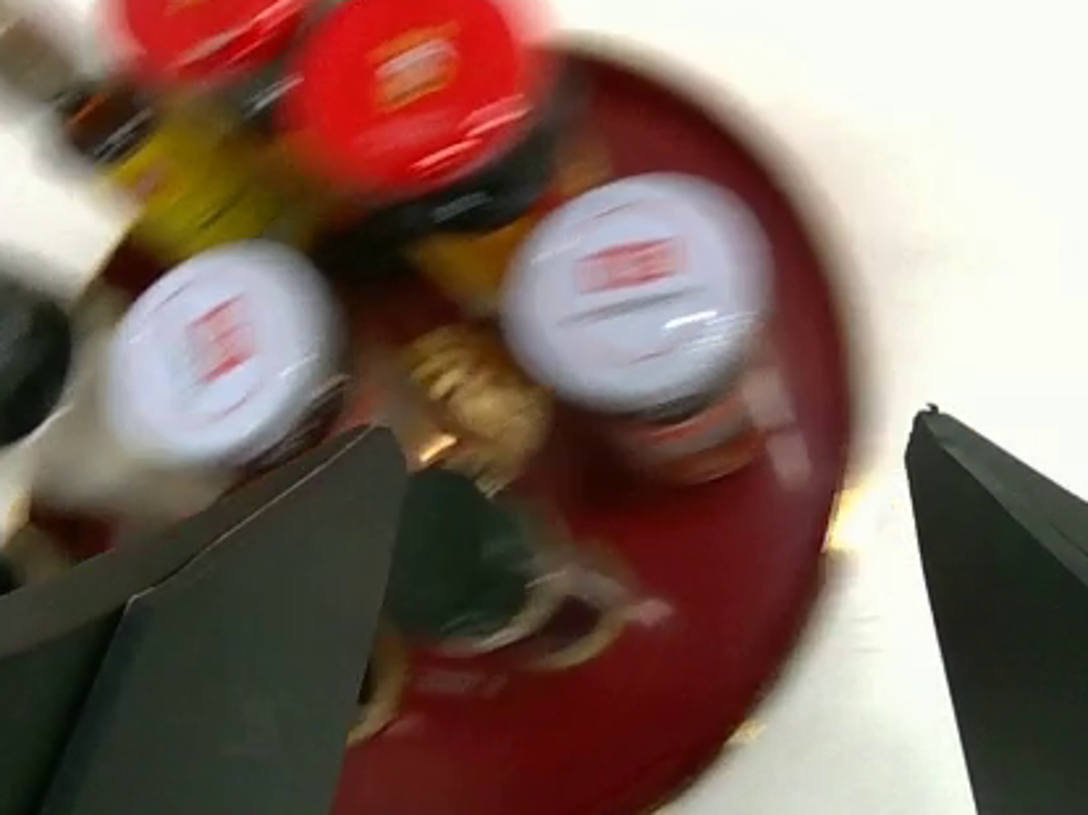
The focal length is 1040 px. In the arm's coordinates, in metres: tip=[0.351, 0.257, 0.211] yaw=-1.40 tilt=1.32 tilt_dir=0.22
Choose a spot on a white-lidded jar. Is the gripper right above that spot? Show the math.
White-lidded jar: at (638, 289)
Going straight down, the gripper lands at: (789, 626)
Error right in the image ≈ -0.024 m
Error up in the image ≈ 0.071 m
Image right, in the arm's axes = (cos(yaw), sin(yaw)) = (cos(-1.40), sin(-1.40)) = (0.170, -0.985)
Image up, in the arm's axes = (-sin(yaw), cos(yaw)) = (0.985, 0.170)
Move = error right × image right + error up × image up = -0.024 × (0.170, -0.985) + 0.071 × (0.985, 0.170) = (0.066, 0.036) m
Goal = tip + move = (0.351, 0.257) + (0.066, 0.036) = (0.417, 0.293) m
Length of the move = √(0.066² + 0.036²) = 0.075 m
Lined up (within 0.02 m)? 0.075 ≥ 0.02, so no
